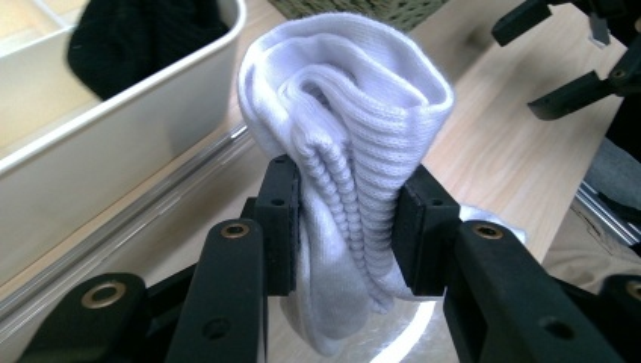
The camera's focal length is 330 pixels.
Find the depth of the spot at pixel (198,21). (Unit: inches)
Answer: Around 5.4 in.
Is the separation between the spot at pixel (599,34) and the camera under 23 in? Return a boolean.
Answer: True
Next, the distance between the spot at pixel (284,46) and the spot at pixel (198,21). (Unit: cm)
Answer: Around 6.1 cm.
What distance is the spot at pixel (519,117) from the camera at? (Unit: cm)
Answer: Around 28.1 cm.
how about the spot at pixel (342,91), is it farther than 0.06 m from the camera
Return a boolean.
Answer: True
